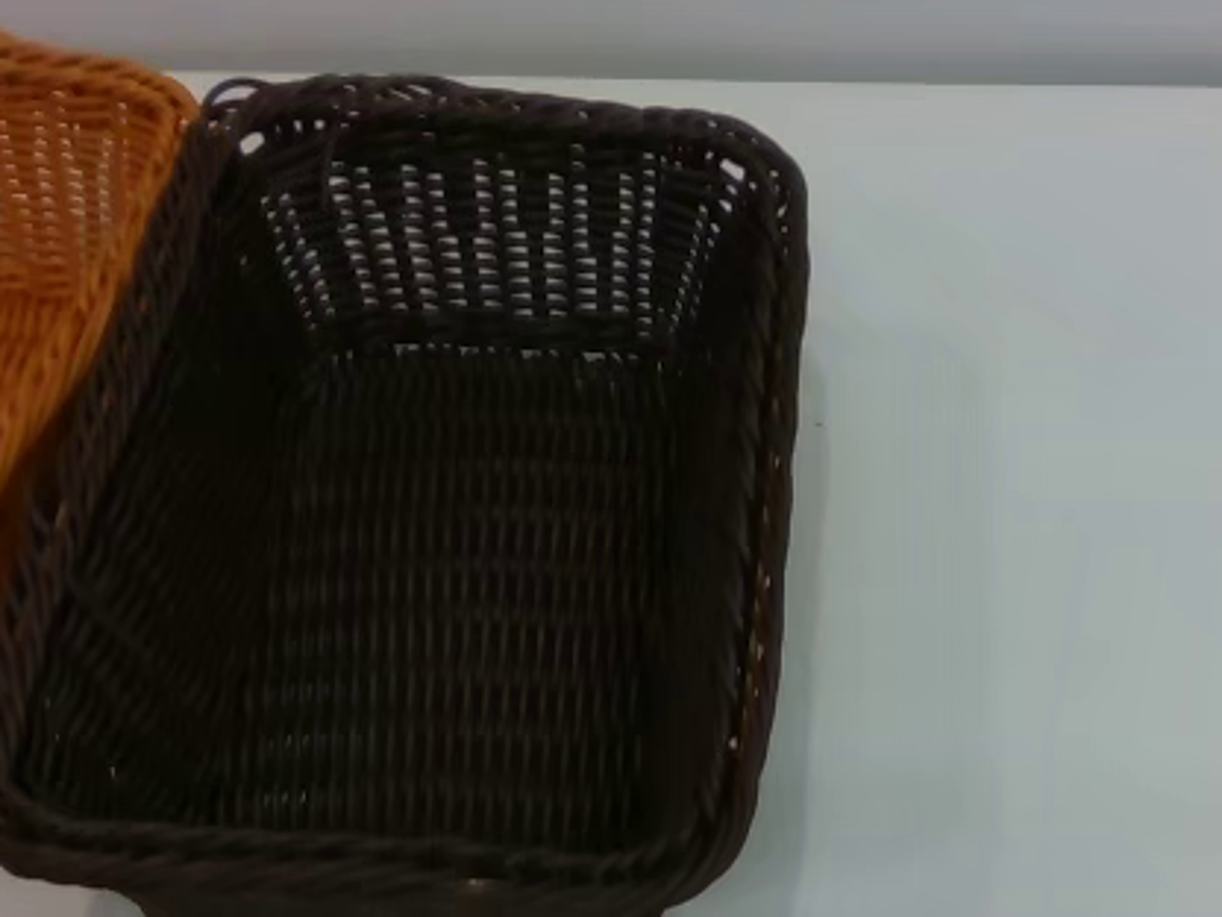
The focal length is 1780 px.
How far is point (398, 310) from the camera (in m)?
0.664
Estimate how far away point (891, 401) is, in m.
0.656
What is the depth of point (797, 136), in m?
0.742
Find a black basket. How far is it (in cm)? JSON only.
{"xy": [392, 539], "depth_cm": 61.2}
